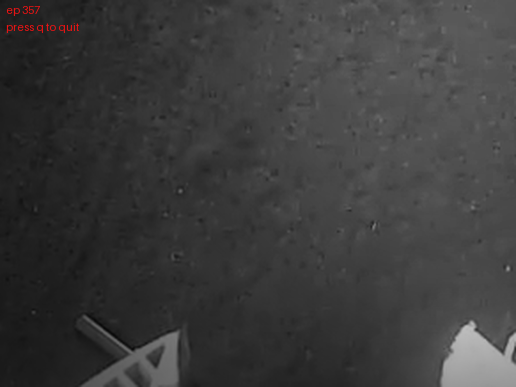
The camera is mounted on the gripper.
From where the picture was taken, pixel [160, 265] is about 20.4 cm away.
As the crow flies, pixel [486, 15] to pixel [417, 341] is 11.1 cm.
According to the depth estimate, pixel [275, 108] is 23.0 cm from the camera.
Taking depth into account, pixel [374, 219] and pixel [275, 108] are 4.3 cm apart.
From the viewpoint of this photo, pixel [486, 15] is 25.3 cm away.
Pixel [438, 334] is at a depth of 20.1 cm.
